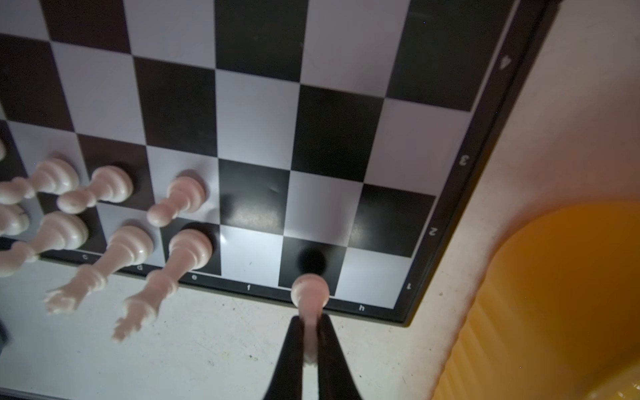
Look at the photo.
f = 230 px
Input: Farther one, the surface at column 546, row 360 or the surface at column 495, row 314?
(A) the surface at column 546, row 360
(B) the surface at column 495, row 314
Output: B
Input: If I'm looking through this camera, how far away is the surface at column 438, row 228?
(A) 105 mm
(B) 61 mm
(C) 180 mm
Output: A
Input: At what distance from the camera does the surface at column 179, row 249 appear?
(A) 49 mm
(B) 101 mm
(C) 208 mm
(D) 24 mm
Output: B
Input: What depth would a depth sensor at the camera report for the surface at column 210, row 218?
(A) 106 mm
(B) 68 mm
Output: A
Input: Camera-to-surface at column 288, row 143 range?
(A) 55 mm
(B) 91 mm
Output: B
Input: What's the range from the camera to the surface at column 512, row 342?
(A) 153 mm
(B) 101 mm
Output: B
